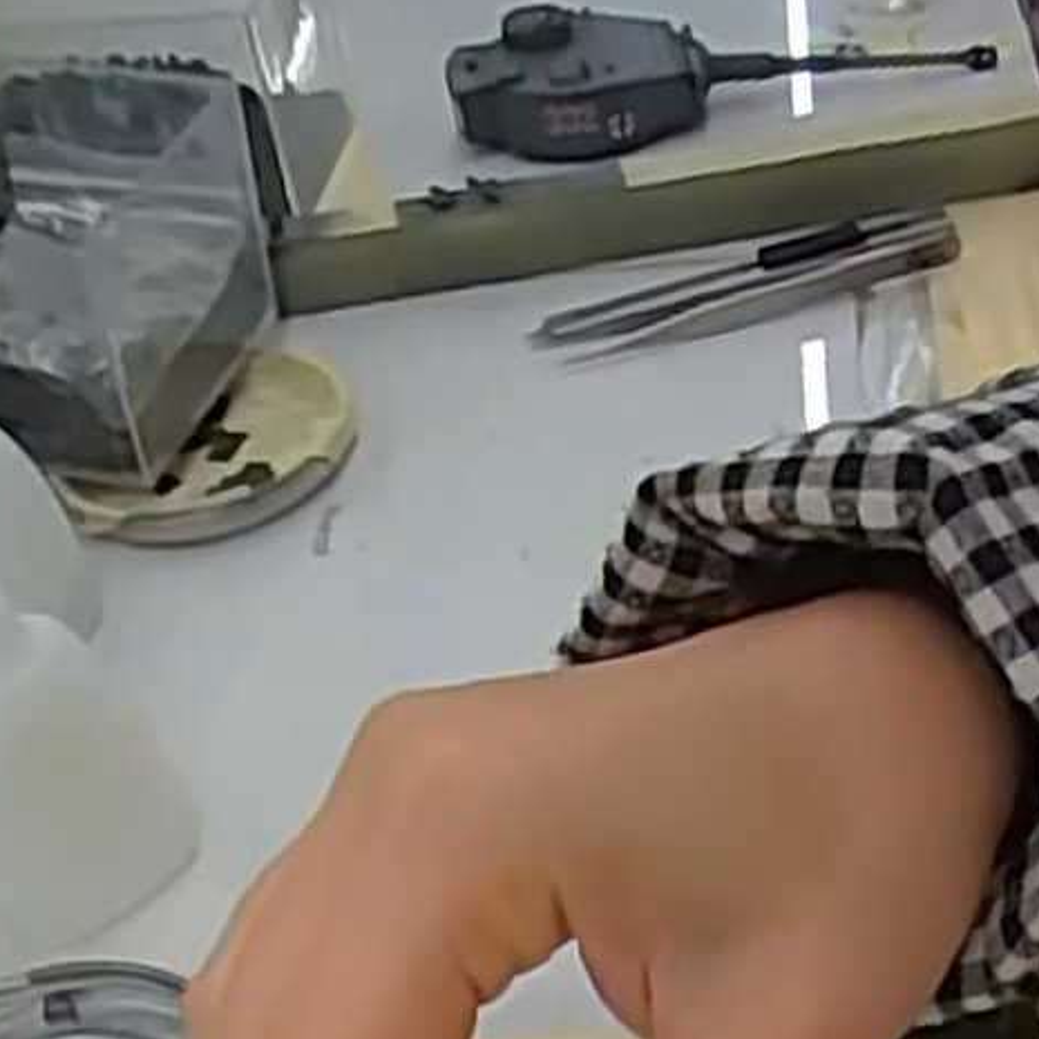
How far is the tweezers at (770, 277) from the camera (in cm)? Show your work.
Edge pixels: (536, 347), (953, 223)
True size across the line of sight: about 13.1 cm
Size in the image = sqrt((953 - 536)^2 + (347 - 223)^2) = 435 px
Focal length: about 1730 px
Distance from the camera = focal length * true size / size in the image = 1730 * 13.1 / 435 = 52.1 cm
